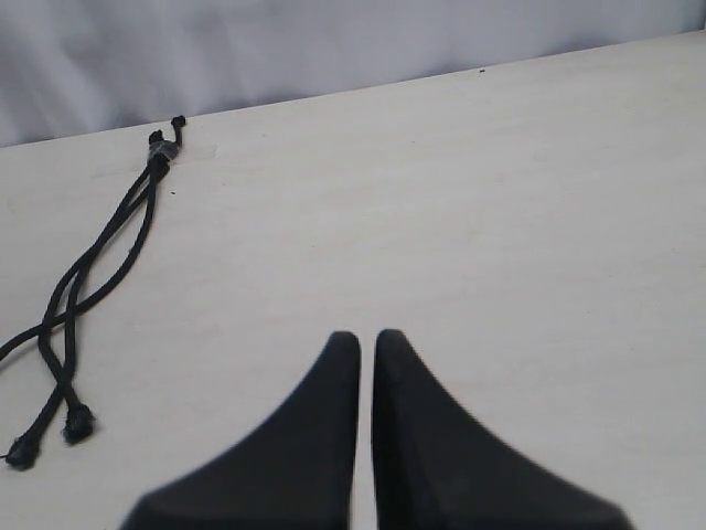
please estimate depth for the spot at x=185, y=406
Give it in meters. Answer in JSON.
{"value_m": 0.342}

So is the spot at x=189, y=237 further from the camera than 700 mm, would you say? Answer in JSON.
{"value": false}

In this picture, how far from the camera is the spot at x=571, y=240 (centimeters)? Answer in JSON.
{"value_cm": 40.5}

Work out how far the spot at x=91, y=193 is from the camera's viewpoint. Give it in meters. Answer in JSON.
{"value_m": 0.589}

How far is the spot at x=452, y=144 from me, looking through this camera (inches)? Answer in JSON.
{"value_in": 21.6}

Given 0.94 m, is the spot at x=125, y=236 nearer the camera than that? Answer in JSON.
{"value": true}

